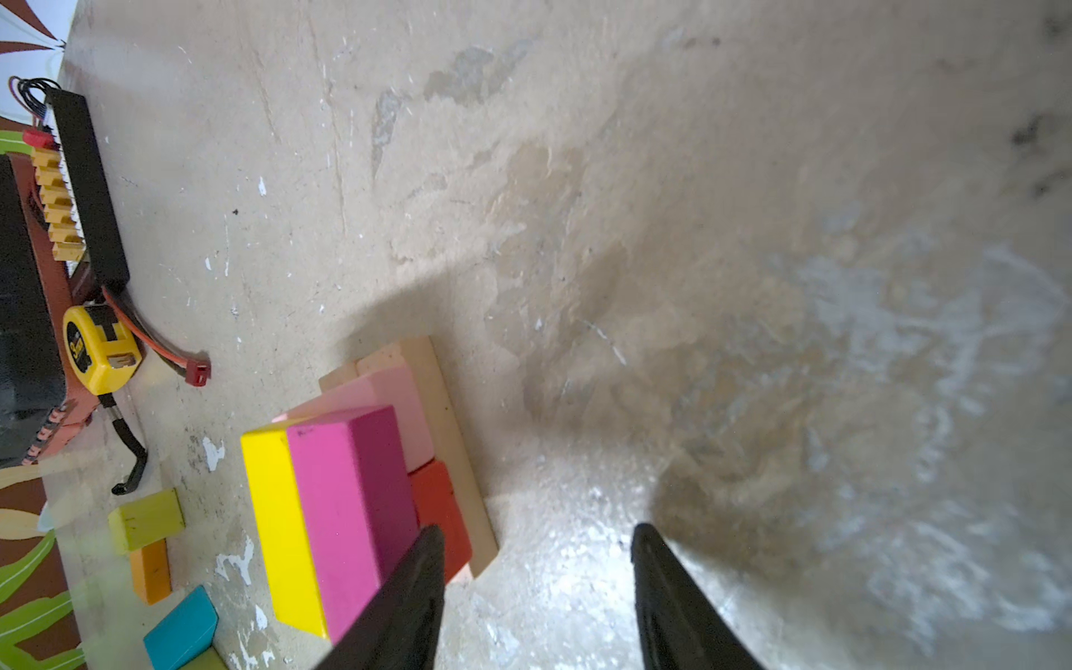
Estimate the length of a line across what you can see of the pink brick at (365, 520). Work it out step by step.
True span ≈ 3.1 cm
Edges: (308, 533), (415, 510)
Span in the image = √((415 - 308)² + (533 - 510)²) = 109 px
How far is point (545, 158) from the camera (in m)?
0.11
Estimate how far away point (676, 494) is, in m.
0.10
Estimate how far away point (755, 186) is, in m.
0.08
